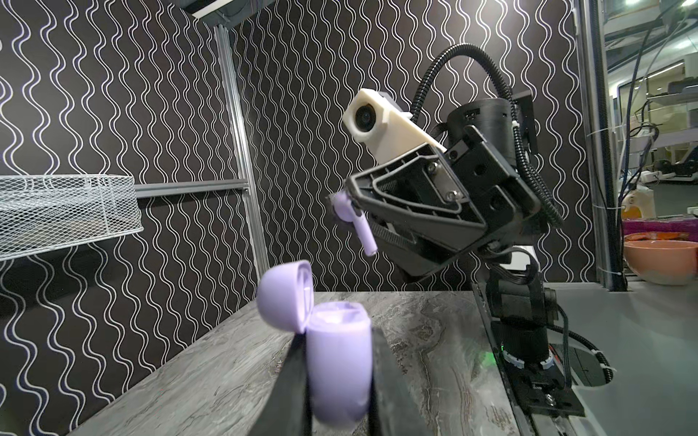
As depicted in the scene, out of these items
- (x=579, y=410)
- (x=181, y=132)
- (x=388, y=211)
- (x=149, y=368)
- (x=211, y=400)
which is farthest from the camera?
(x=181, y=132)

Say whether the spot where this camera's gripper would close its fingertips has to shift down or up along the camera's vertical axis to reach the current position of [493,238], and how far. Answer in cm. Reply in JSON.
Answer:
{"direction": "up", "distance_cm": 3.3}

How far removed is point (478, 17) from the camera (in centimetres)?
61.1

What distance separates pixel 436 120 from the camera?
67.5 centimetres

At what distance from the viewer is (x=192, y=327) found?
0.694 m

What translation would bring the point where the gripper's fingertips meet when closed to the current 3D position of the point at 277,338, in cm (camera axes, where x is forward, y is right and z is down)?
(51.2, -16.3, 26.1)

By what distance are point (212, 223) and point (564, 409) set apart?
0.880 m

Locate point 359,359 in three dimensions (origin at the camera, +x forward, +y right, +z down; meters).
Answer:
(0.068, 0.005, 0.041)

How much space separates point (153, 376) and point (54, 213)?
0.374 meters

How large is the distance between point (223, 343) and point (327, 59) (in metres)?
0.812

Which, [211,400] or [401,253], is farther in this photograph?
[211,400]

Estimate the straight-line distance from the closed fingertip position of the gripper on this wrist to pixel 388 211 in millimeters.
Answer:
58

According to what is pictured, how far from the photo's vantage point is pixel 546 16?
56.9 cm

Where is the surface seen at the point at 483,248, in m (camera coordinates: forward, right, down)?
(0.168, 0.097, 0.029)

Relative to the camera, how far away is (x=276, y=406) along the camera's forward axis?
62 millimetres

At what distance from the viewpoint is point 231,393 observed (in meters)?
0.453

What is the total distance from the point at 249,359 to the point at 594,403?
0.587 metres

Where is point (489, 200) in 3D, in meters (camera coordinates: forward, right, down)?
(0.138, 0.083, -0.002)

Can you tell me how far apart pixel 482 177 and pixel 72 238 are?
0.587 meters

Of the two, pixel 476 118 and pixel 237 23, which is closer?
pixel 476 118

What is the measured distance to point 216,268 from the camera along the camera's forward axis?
78.9 centimetres

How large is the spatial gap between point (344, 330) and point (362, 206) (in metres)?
0.057

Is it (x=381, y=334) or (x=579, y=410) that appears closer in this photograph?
(x=381, y=334)

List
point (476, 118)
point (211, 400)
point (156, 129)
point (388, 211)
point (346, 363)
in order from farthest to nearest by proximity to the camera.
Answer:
point (156, 129) > point (211, 400) > point (476, 118) > point (388, 211) > point (346, 363)

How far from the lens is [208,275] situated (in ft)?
2.500

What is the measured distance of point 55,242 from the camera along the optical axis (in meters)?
0.381

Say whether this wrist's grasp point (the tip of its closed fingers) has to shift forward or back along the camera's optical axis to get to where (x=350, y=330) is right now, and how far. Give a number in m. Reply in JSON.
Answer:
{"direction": "back", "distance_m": 0.023}
